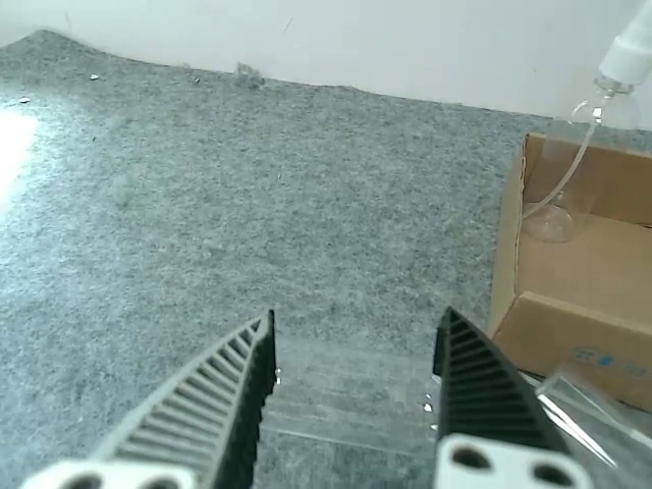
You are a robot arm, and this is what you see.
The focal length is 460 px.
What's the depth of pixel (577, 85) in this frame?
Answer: I'd say 41 cm.
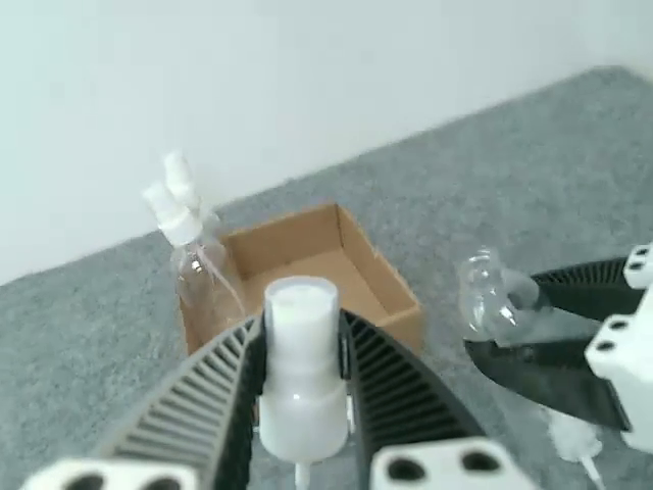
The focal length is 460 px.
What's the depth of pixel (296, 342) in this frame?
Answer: I'd say 12 cm.
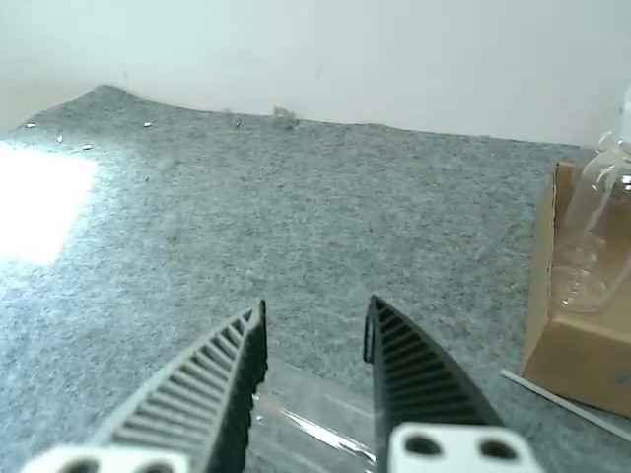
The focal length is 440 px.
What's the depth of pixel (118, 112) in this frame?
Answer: I'd say 59 cm.
